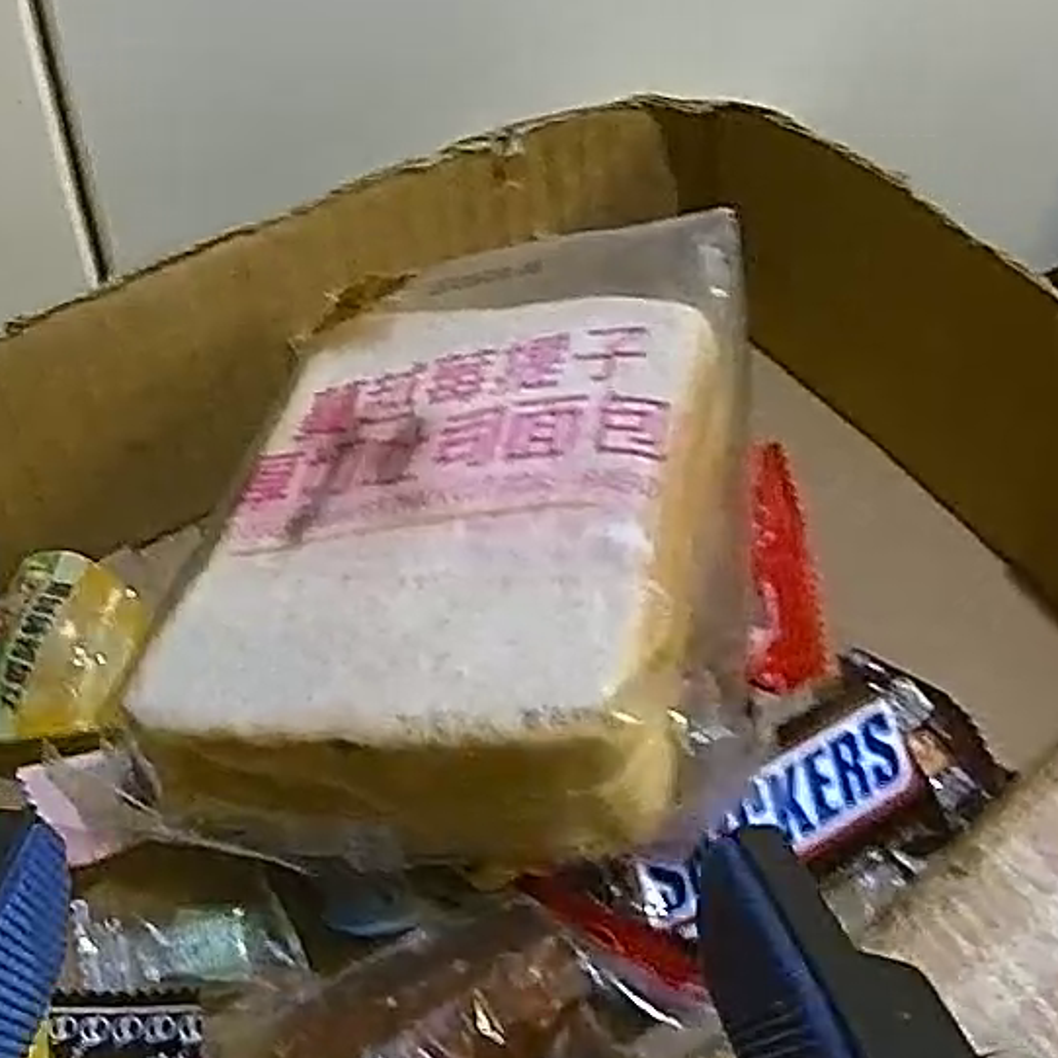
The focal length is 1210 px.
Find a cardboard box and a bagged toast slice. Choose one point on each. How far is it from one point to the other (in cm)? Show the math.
Cardboard box: at (1010, 492), depth ≈ 23.4 cm
Bagged toast slice: at (457, 625), depth ≈ 16.4 cm
Gap across the image ≈ 12.8 cm
Depth gap = 23.4 - 16.4 = 7.0 cm
Straight-line distance = sqrt(gap across the image^2 + depth gap^2) = sqrt(12.8^2 + 7.0^2) = 14.6 cm
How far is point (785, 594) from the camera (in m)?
0.205
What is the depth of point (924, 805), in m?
0.187
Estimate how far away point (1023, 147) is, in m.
0.433
